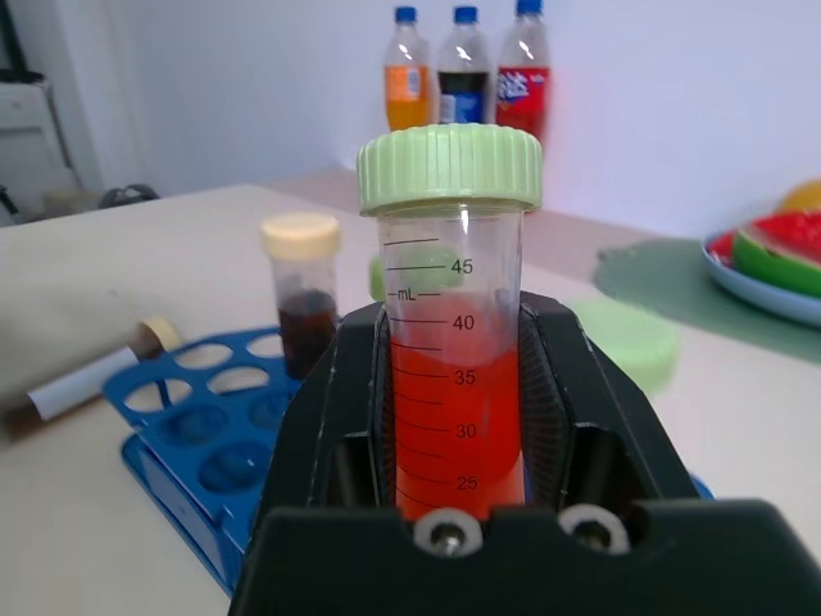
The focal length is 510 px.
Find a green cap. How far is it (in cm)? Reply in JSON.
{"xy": [445, 161], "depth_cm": 7.6}
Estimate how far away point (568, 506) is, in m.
0.069
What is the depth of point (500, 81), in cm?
61.6
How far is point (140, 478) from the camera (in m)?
0.247
